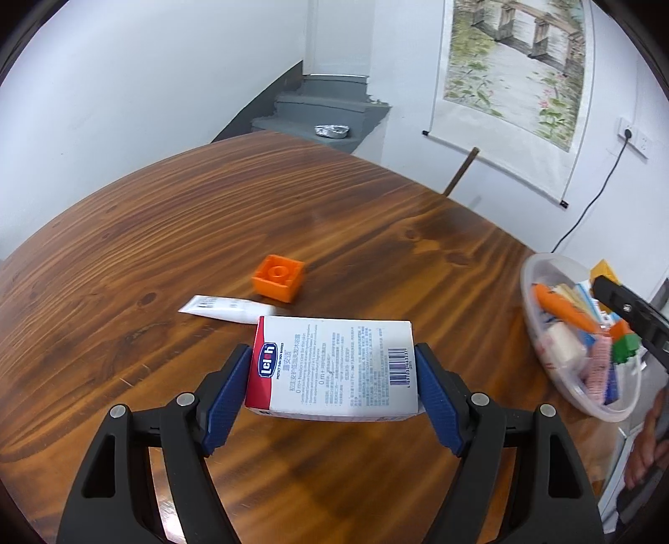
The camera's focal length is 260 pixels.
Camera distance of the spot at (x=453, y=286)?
23.2 centimetres
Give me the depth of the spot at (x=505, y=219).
99.4 centimetres
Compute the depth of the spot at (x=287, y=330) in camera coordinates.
11.4 centimetres
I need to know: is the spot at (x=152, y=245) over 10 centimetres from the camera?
Yes
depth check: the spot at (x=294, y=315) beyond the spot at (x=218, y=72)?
No
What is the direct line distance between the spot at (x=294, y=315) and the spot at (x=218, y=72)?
187.8 centimetres
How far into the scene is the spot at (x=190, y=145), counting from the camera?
141.8 centimetres
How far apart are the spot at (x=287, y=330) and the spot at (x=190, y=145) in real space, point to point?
187.5 centimetres
